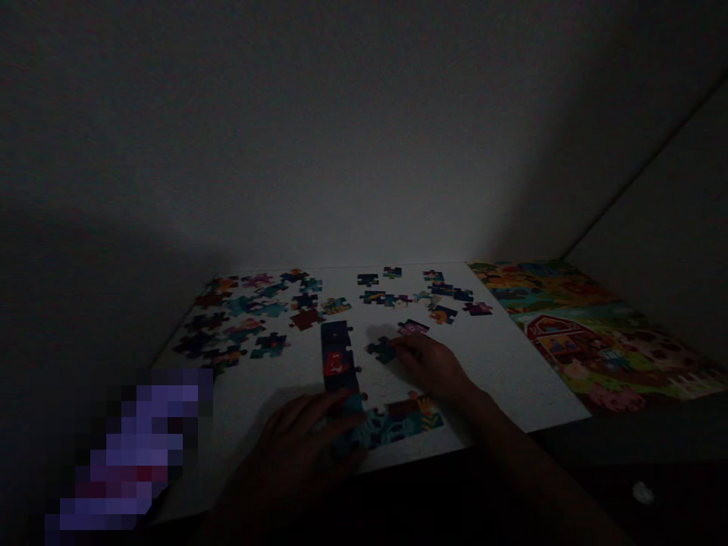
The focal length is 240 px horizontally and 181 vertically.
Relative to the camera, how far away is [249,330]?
1.441 ft

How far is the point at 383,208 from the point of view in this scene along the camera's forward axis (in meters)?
0.585

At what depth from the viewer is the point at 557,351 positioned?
0.359 meters

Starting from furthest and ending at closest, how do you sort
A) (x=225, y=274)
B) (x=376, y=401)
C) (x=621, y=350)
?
(x=225, y=274) → (x=621, y=350) → (x=376, y=401)

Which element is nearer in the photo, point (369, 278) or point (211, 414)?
point (211, 414)

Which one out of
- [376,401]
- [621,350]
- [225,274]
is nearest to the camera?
[376,401]

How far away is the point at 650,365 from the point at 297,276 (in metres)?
0.715

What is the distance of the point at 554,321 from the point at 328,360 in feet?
1.445

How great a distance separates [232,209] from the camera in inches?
22.44

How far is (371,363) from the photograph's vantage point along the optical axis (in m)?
0.364

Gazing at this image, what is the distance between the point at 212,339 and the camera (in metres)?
0.429

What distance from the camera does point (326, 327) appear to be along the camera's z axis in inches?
17.04

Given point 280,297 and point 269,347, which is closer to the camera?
point 269,347

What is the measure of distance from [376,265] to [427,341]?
0.326 meters

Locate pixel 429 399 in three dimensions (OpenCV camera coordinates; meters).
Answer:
(0.089, 0.227, 0.307)

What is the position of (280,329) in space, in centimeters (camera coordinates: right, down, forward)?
(-13.8, 12.8, 43.7)

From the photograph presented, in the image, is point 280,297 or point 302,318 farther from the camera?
point 280,297

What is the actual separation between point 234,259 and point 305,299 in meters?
0.216

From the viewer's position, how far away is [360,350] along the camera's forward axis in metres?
0.385

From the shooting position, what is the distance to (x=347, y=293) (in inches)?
19.97

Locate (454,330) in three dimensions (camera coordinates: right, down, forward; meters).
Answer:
(0.165, 0.140, 0.408)

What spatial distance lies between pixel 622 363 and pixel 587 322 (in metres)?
0.108

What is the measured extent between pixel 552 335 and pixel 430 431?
0.311 metres
